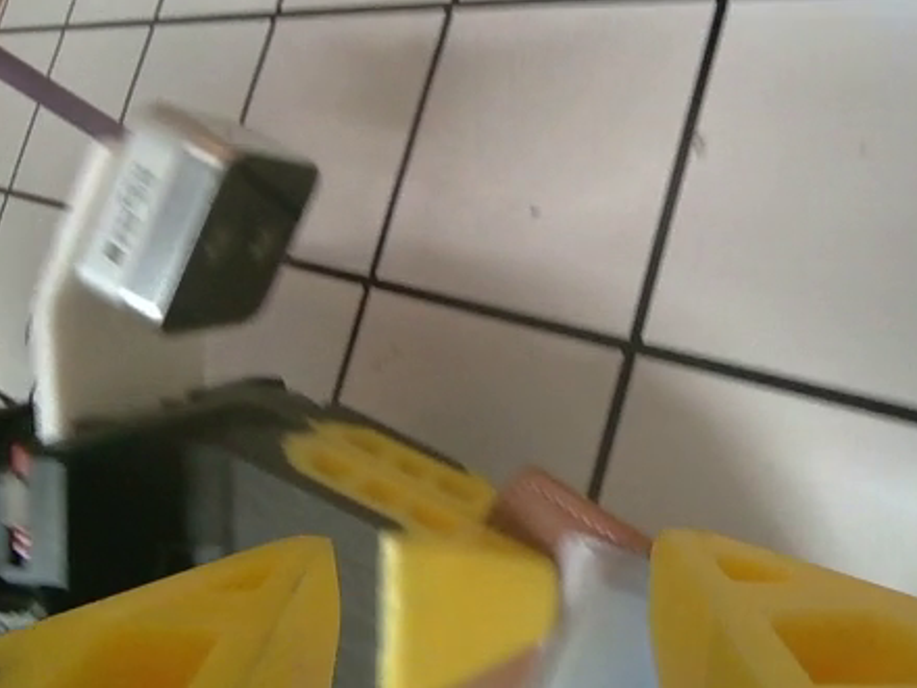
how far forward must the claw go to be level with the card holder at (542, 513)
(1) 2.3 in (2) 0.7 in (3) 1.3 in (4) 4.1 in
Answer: 1
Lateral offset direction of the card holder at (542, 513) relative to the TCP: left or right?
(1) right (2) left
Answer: 1
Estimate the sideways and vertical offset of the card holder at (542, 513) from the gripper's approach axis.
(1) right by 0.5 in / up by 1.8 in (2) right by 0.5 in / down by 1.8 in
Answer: 2
